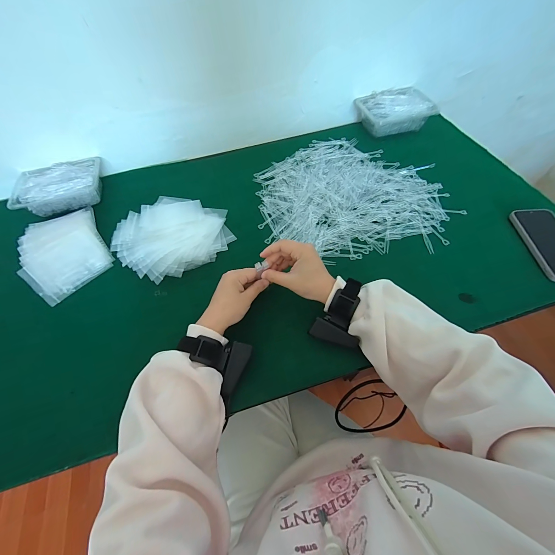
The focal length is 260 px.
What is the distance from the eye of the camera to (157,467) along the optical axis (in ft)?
0.943

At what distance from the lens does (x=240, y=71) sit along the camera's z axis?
61.1cm

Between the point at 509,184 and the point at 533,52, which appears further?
the point at 533,52

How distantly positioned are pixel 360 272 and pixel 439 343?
7.31 inches

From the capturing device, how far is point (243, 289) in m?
0.410

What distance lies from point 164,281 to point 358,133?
61.3 centimetres

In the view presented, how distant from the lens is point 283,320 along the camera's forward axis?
0.419m

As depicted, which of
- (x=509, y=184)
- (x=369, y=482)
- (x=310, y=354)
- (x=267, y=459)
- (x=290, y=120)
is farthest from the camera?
(x=290, y=120)

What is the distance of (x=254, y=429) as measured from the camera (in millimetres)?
498

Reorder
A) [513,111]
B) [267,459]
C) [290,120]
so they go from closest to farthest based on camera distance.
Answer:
[267,459] < [290,120] < [513,111]

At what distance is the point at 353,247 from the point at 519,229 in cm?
30.9

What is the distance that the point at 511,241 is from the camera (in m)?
0.507

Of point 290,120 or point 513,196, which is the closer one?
point 513,196

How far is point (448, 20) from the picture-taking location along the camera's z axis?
698 mm

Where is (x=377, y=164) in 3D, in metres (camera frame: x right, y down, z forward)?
(0.237, -0.266, 0.623)

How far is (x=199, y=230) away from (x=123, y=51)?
0.463 metres

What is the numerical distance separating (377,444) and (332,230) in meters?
0.373

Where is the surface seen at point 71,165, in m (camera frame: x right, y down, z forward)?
(-0.465, -0.252, 0.595)

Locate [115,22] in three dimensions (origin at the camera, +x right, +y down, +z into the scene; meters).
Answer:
(-0.354, -0.558, 0.577)

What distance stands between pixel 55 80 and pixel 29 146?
0.554ft

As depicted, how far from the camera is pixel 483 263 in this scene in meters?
0.575

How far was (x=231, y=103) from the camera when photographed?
64.2cm

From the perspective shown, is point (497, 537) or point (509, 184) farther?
point (509, 184)
